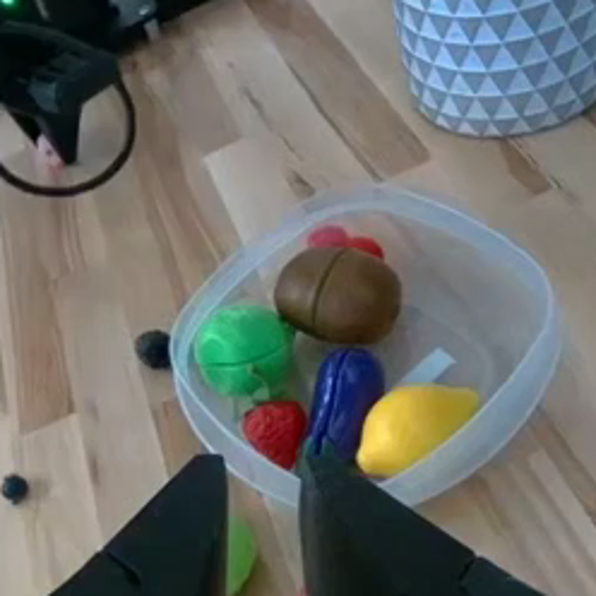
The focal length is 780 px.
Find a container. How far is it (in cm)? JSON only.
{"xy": [479, 320], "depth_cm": 41.0}
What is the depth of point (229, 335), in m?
0.388
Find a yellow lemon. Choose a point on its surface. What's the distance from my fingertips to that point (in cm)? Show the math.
Where the fingertips would meet: at (277, 497), depth ≈ 11.0 cm
Yellow lemon: at (421, 414), depth ≈ 33.0 cm
Forward = object depth - fingertip depth = 33.0 - 11.0 = 22.0 cm
Right of the fingertips ≈ 8.2 cm
Down from the fingertips ≈ 0.4 cm
Distance = sqrt(forward^2 + right^2 + down^2) = sqrt(22.0^2 + 8.2^2 + 0.4^2) = 23.5 cm
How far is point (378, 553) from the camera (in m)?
0.075
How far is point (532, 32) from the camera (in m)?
0.417
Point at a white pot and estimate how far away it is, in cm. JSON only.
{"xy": [513, 8], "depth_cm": 40.6}
